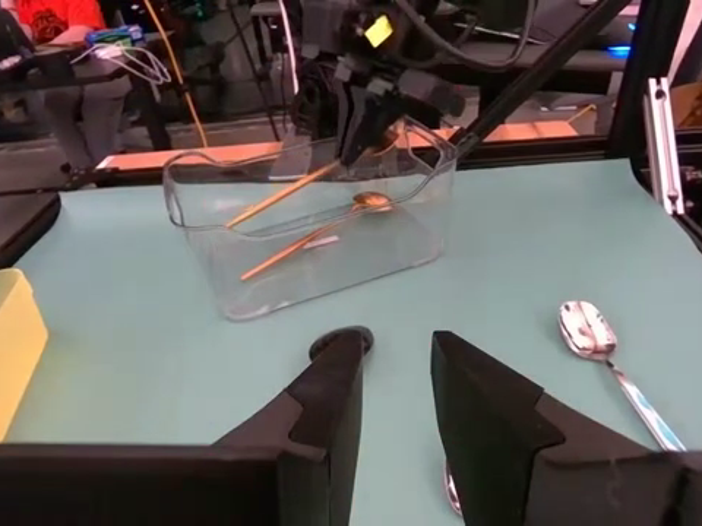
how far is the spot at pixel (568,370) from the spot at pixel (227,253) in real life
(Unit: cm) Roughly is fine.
28 cm
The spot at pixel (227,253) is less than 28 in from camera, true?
Yes
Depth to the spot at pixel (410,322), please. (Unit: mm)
403 mm
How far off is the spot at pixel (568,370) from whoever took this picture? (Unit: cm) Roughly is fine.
35 cm
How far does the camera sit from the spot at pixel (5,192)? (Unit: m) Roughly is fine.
2.77 m
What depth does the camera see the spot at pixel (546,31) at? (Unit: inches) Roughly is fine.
33 in
